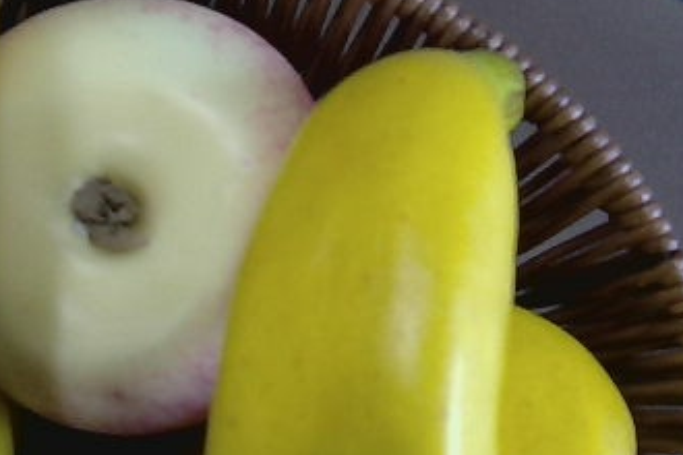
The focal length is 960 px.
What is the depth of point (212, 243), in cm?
15.1
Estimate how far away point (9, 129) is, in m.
0.152
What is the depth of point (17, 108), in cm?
15.2
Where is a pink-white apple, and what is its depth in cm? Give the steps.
Pixel: (145, 116)
Opposite edges: (39, 412), (179, 1)
Size in pixels = sqrt((179 - 39)^2 + (412 - 1)^2) = 434 px
Physical size ≈ 7.4 cm
Distance = focal length * physical size / size in pixels = 960 * 7.4 / 434 = 16.4 cm
